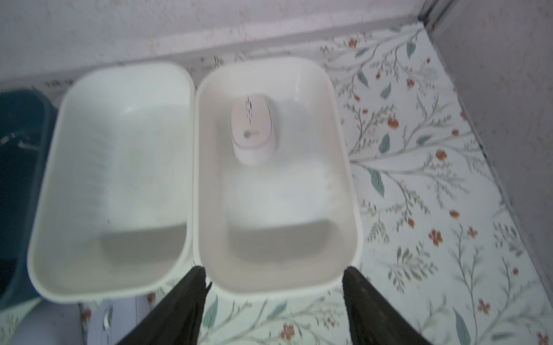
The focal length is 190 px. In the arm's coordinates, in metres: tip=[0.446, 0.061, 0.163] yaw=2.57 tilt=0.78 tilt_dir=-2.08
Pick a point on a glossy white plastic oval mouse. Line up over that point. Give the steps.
Glossy white plastic oval mouse: at (254, 132)
Spot straight below the gripper: (282, 253)
Gap right in the picture ≈ -0.036 m
Gap up in the picture ≈ 0.139 m
Picture right, in the arm's axes = (cos(yaw), sin(yaw)) = (cos(2.57), sin(2.57)) = (-0.841, 0.541)
Picture up, in the arm's axes = (-sin(yaw), cos(yaw)) = (-0.541, -0.841)
Move = gap right · picture right + gap up · picture up = -0.036 · (-0.841, 0.541) + 0.139 · (-0.541, -0.841) = (-0.045, -0.136) m
Target = tip + move = (0.446, 0.061) + (-0.045, -0.136) = (0.401, -0.075) m
Distance to move = √((-0.045)² + (-0.136)²) = 0.143 m
Lined up before moving (within 0.02 m)? 0.143 ≥ 0.02, so no
